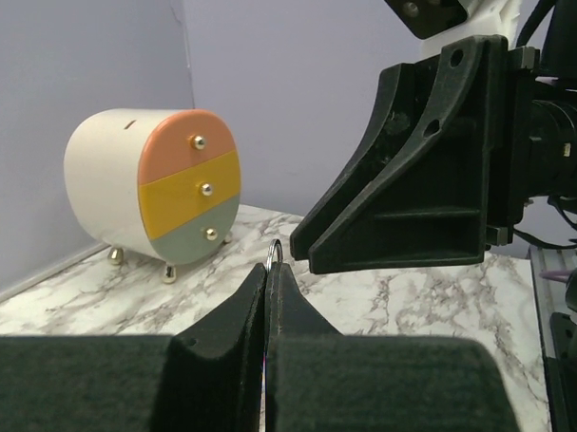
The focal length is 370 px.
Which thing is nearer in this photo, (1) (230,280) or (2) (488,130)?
(2) (488,130)

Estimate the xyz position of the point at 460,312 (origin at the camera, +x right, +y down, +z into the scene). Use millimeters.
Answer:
(240, 135, 513)

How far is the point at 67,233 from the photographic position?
66.3 cm

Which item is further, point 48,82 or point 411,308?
point 48,82

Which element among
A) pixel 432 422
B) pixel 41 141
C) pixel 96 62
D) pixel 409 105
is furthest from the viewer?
pixel 96 62

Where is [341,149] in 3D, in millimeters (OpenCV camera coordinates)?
(109, -135, 765)

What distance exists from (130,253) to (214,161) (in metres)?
0.241

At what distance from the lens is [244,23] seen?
2.503ft

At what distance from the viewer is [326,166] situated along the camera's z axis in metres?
0.794

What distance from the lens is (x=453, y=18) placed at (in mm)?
196

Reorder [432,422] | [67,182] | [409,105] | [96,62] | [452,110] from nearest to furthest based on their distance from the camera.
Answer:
[432,422]
[452,110]
[409,105]
[67,182]
[96,62]

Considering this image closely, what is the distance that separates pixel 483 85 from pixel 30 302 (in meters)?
0.633

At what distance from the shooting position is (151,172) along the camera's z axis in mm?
498

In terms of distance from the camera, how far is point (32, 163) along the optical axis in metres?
0.594

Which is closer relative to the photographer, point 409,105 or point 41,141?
point 409,105

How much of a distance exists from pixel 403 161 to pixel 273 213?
67.6cm

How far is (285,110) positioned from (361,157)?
2.050 feet

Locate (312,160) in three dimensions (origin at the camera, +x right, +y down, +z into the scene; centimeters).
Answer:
(5.1, -11.8, 80.4)

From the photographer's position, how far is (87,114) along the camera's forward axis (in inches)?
26.11

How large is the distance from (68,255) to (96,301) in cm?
17.6

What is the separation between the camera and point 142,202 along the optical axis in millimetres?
495

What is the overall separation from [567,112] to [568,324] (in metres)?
0.398

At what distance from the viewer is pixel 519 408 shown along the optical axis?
373 mm
